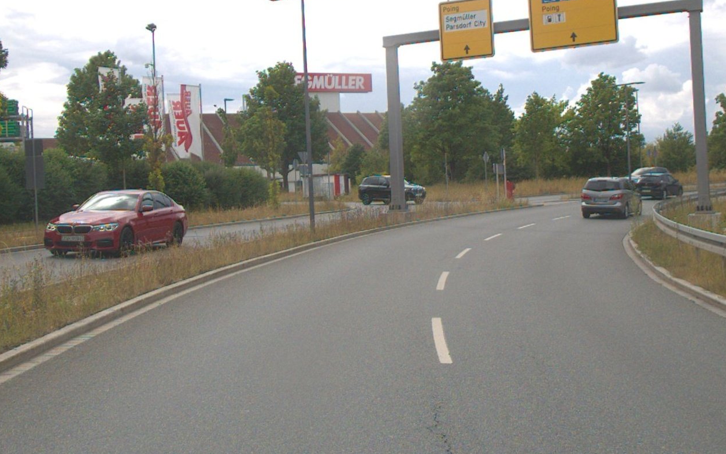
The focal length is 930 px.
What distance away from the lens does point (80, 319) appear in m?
10.3

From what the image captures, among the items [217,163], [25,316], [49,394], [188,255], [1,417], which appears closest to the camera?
[1,417]

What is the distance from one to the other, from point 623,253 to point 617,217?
55.5 ft

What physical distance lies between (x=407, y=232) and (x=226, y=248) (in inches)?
439

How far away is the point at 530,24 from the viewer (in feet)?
108

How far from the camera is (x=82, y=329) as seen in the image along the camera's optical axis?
9.67 meters

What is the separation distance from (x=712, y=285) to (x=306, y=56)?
15815 mm

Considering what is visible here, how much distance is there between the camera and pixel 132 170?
46.4m

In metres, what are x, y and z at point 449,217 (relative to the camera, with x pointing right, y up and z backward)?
(3.43, 0.36, -37.19)

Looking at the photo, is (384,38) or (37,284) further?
(384,38)

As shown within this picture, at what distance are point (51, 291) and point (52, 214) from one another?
2864 centimetres

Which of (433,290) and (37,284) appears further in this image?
(433,290)

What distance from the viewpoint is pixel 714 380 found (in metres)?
7.80

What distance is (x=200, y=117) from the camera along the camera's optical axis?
55.5 m

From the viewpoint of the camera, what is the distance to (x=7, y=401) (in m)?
6.61

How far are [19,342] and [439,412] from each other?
4.28 metres

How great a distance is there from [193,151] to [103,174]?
9918 mm

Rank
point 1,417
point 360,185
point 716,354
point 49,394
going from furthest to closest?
point 360,185 → point 716,354 → point 49,394 → point 1,417

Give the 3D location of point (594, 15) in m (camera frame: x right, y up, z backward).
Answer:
(7.95, 6.93, -32.01)

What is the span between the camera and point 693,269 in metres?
15.5

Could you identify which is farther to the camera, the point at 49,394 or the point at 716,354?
the point at 716,354

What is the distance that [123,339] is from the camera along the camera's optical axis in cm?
936

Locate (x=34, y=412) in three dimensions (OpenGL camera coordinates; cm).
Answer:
(-225, -121, -642)
